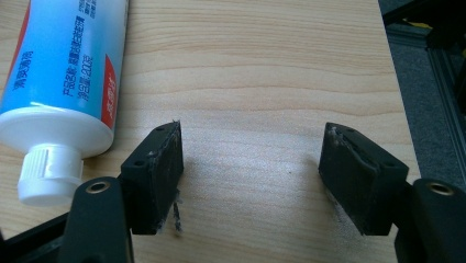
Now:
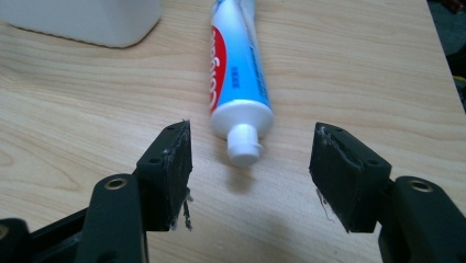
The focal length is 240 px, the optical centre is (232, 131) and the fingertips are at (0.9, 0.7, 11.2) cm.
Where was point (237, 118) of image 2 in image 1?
[34, 135]
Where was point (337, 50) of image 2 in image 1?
[241, 7]
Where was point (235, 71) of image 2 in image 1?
[27, 59]
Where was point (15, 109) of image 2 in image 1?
out of view
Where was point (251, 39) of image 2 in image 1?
[88, 5]
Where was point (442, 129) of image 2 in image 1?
[367, 101]
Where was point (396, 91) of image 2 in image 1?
[312, 54]
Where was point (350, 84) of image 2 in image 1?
[251, 53]
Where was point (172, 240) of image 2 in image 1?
out of view
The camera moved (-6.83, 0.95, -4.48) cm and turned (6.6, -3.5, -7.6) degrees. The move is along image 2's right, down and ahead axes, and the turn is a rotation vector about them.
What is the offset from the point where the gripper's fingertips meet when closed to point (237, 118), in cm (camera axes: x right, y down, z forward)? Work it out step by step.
Same point in image 1: (34, 135)
Lens distortion: small
With the camera's turn undone = (34, 135) rotated by (-6.6, 3.5, 7.6) degrees = (56, 138)
Disparity in x = 56 - 237 = -181 px
Pixels from centre = 56 - 232 = -176 px
Depth = (focal length · move right - pixels from centre · move ahead) / disparity = (240 · (-6.83) - (-176) · (-4.48)) / (-181) = (-1639.2 - 788.48) / (-181) = -2427.68 / (-181) = 13.4 cm
Right of the camera = (x - centre x) · depth / focal length = (237 - 232) · 13.4 / 240 = 0.3 cm
Down from the camera = (y - centre y) · depth / focal length = (118 - 131) · 13.4 / 240 = -0.7 cm
Offset = (right, down, depth) - fingertips = (0.3, -0.7, 13.4) - (0.9, 0.7, 11.2) = (-0.6, -1.4, 2.2) cm
Between the fingers? no
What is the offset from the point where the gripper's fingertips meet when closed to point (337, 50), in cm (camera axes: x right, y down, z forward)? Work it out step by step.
Same point in image 1: (241, 7)
Lens distortion: small
With the camera's turn undone = (241, 7) rotated by (-6.6, 3.5, 7.6) degrees = (269, 43)
Disparity in x = 269 - 337 = -68 px
Pixels from centre = 269 - 232 = 37 px
Depth = (focal length · move right - pixels from centre · move ahead) / disparity = (240 · (-6.83) - 37 · (-4.48)) / (-68) = (-1639.2 - (-165.76)) / (-68) = -1473.44 / (-68) = 21.7 cm
Right of the camera ≈ 9.6 cm
Down from the camera ≈ -7.3 cm
Offset = (right, down, depth) - fingertips = (9.6, -7.3, 21.7) - (0.9, 0.7, 11.2) = (8.7, -8.0, 10.5) cm
Between the fingers? no
